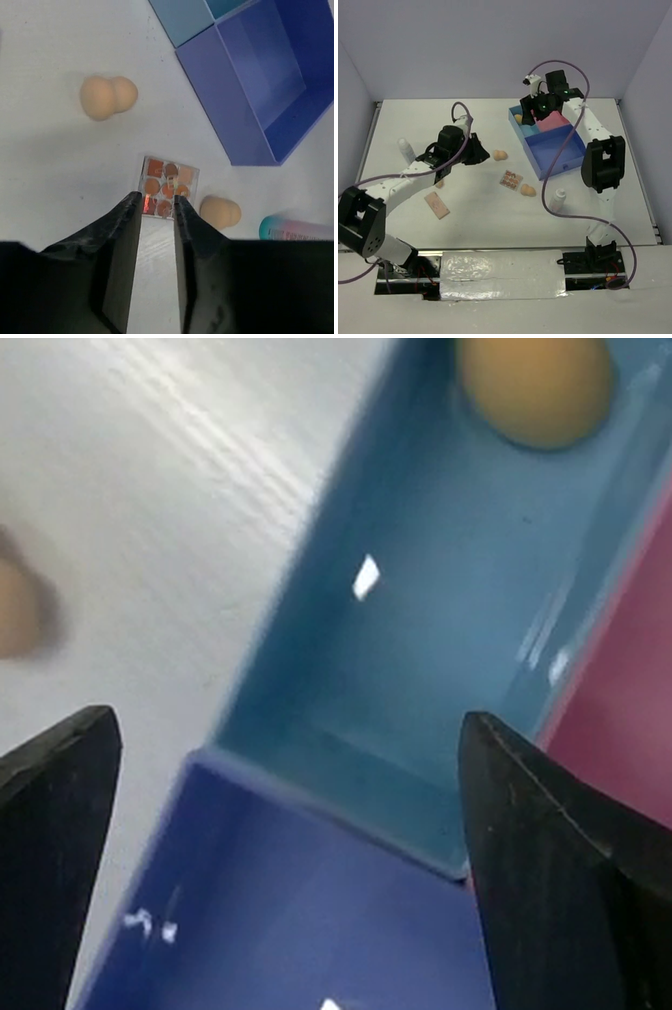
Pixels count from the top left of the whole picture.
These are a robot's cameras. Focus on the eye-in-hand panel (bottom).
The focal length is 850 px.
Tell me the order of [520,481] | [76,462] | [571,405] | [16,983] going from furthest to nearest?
1. [76,462]
2. [520,481]
3. [571,405]
4. [16,983]

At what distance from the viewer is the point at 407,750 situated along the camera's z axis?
11.01 inches

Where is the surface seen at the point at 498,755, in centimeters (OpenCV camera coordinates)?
(2.3, 1.1, 12.1)

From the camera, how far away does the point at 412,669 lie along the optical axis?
277 millimetres

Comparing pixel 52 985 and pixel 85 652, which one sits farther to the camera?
pixel 85 652

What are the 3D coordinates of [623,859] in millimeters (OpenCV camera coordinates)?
(28, 18, 84)

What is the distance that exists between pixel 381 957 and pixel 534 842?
0.679 feet

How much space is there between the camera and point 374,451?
23.8 cm

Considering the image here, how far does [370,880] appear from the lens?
0.950ft

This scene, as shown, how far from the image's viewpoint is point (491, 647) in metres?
0.27

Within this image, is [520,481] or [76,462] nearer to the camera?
[520,481]

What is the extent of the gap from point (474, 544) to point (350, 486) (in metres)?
0.06

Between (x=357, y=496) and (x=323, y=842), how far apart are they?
0.12 metres

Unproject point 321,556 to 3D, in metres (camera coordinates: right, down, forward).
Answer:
(-0.004, -0.033, 0.236)

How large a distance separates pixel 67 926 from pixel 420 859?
108 millimetres

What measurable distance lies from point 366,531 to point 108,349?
0.11m

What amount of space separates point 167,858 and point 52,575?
112 millimetres

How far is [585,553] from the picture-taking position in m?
0.26

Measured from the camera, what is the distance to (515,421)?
0.787 ft

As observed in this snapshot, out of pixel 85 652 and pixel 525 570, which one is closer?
pixel 525 570

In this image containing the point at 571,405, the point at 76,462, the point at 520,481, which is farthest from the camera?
the point at 76,462

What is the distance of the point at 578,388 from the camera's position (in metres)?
0.23

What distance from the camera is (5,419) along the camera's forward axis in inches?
11.38
